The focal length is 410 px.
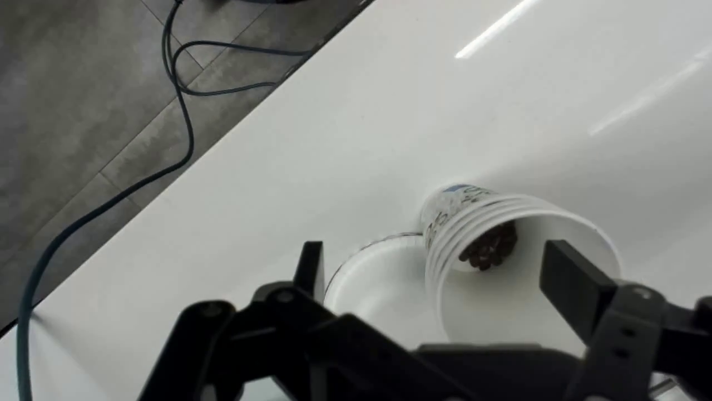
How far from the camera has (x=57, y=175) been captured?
49.90 inches

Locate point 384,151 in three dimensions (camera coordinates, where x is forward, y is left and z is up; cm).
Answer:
(31.7, -1.9, 4.0)

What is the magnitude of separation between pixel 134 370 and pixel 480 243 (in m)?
0.351

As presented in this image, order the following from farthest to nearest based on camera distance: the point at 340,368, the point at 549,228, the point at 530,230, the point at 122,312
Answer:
the point at 122,312 → the point at 530,230 → the point at 549,228 → the point at 340,368

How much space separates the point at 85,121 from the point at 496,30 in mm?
1290

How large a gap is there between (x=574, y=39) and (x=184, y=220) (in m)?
0.328

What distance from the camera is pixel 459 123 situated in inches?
12.10

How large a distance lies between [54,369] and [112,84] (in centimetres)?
99.2

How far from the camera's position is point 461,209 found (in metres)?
0.252

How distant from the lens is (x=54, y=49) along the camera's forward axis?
1.128 metres

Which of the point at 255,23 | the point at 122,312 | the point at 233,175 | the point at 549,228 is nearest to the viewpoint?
the point at 549,228

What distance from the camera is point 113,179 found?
126.6 cm

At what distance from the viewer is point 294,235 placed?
34.5 cm

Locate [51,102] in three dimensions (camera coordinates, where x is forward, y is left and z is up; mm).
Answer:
(1183, 890, 289)

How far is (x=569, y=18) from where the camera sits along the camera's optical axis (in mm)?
280

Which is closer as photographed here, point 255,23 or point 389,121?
point 389,121

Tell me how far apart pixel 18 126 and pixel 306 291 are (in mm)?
1498

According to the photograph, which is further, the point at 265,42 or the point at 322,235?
the point at 265,42

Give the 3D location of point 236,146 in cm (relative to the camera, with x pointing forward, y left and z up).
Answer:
(31.9, 9.6, 4.4)

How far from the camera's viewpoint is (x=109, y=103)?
1.180 meters

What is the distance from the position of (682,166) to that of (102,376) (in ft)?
1.797

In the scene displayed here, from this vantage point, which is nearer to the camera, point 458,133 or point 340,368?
point 340,368

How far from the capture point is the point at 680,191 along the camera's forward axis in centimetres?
32.2
